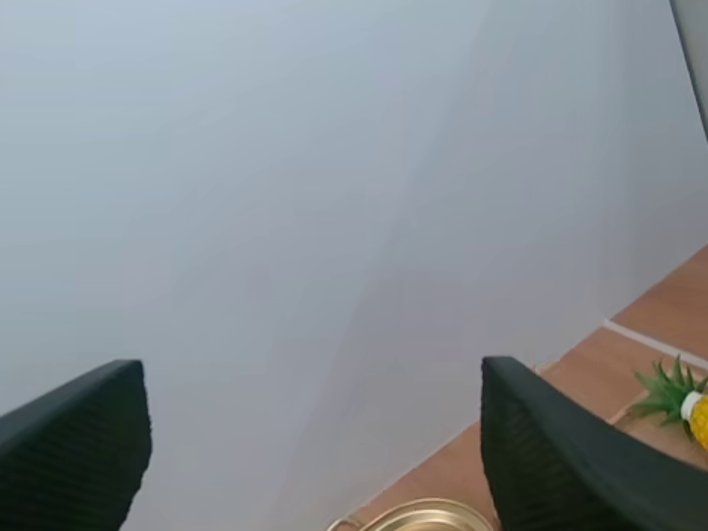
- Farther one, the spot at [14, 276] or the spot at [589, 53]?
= spot at [589, 53]
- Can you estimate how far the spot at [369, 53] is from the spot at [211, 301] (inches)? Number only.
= 11.7
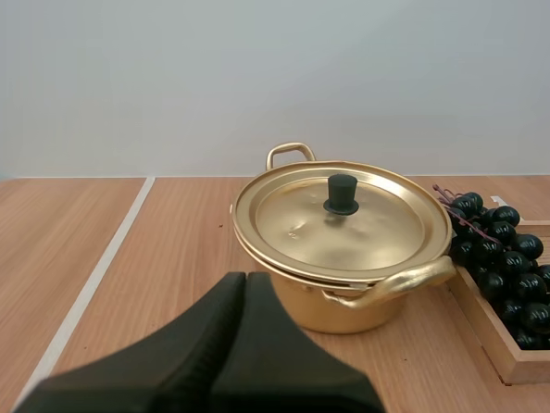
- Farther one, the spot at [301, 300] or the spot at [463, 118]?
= spot at [463, 118]
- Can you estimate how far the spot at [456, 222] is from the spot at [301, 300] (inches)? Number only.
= 6.2
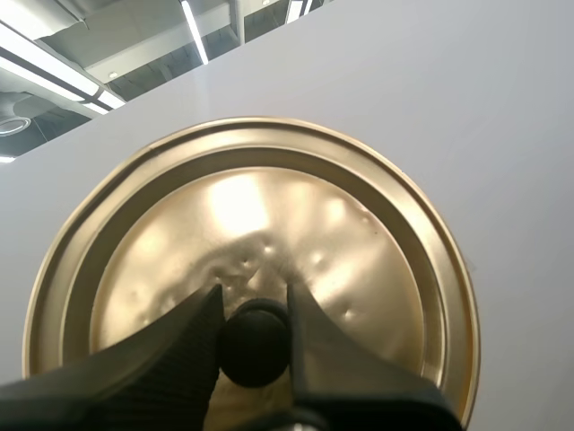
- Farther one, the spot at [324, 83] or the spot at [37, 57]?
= spot at [37, 57]
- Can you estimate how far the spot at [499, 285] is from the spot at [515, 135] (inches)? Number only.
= 4.7
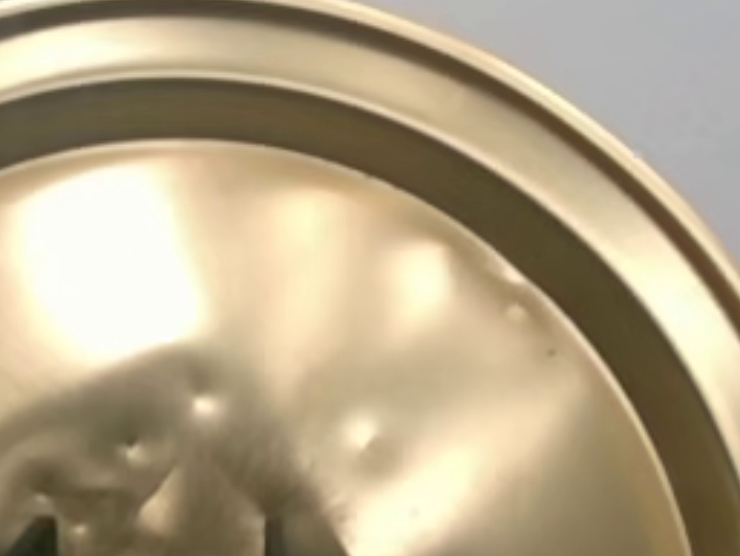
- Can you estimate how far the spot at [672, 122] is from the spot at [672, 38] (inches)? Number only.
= 0.9
